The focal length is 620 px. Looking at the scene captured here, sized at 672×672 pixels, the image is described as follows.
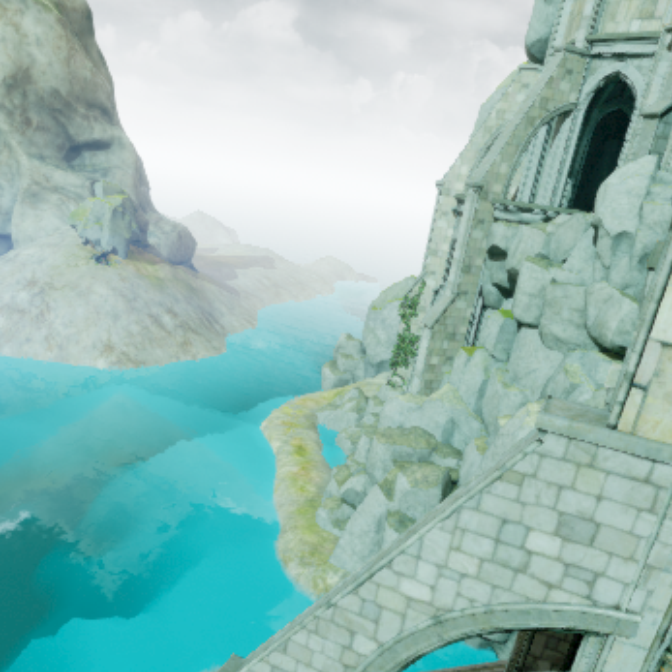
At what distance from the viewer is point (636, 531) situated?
259 inches

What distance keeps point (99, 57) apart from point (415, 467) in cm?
5737

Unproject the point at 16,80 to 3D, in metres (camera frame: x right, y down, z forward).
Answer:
(-27.71, -21.51, 56.61)

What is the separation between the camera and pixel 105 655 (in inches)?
724

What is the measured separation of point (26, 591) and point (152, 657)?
1179 cm

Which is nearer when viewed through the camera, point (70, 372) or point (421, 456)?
point (421, 456)

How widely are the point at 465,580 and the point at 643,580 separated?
1970mm

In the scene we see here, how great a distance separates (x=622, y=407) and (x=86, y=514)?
107 feet

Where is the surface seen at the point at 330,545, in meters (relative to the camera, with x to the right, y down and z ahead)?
(-0.25, 9.09, 25.61)

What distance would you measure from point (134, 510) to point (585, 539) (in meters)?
29.2

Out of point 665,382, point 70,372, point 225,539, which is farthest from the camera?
point 70,372

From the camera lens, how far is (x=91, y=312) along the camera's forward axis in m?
47.7

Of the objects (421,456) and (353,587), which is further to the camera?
(421,456)

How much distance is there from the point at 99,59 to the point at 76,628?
59.1 m

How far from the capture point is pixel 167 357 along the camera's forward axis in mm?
49115

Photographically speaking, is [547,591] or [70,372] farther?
[70,372]

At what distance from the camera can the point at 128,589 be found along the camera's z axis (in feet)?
84.2

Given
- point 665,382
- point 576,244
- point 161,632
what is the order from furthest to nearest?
point 576,244
point 161,632
point 665,382

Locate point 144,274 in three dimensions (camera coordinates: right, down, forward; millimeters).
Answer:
(-16663, -4982, 54494)

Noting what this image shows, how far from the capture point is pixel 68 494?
35.8m

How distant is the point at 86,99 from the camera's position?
61.3 m

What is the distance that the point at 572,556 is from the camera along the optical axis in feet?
22.6

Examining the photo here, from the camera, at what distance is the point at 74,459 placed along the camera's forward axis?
3815 centimetres
